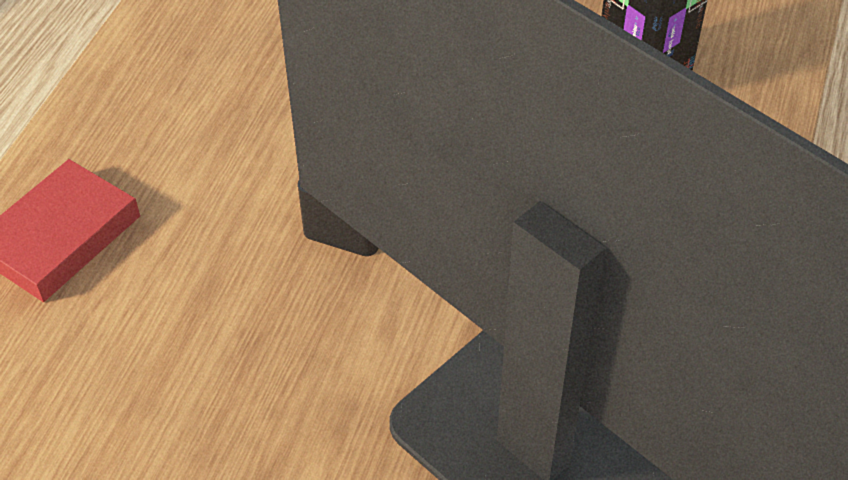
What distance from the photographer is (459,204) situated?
0.90 m

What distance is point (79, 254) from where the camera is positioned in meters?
1.12

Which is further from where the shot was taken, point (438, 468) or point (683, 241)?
point (438, 468)

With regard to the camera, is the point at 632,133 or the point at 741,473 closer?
the point at 632,133

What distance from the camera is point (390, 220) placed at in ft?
3.24

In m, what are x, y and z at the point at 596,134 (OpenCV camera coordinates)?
(0.100, -0.061, 0.734)

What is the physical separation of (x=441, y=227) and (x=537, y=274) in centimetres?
13.4

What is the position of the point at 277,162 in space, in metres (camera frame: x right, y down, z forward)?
(-0.141, -0.074, 1.219)

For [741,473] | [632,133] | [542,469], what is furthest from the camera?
[542,469]

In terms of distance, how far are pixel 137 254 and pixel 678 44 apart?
1.802 ft

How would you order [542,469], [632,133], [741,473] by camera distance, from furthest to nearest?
[542,469]
[741,473]
[632,133]

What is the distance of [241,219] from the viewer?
1174mm

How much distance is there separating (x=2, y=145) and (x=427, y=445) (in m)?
1.51

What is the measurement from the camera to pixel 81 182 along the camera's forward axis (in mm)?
1169

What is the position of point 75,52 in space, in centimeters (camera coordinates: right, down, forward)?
(-66.7, -35.9, 243.2)

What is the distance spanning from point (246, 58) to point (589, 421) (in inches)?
21.39

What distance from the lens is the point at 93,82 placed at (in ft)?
4.24

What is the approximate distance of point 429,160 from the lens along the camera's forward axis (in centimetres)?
89.2

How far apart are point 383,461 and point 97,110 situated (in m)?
0.49

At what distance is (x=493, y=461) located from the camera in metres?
1.00

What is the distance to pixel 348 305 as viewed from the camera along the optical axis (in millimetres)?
1111

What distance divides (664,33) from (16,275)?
2.067 ft
